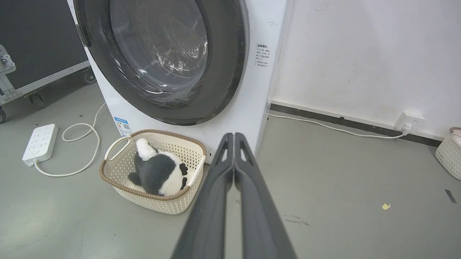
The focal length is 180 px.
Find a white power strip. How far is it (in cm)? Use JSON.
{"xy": [40, 146], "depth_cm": 73.8}
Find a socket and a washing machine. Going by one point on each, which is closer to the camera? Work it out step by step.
Socket: at (410, 118), depth ~ 82.0 cm
Washing machine: at (183, 53), depth ~ 50.2 cm
Compare the depths: 50.2 < 82.0
Answer: washing machine
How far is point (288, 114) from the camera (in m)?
1.058
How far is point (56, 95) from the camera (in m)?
1.135
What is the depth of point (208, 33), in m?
0.373
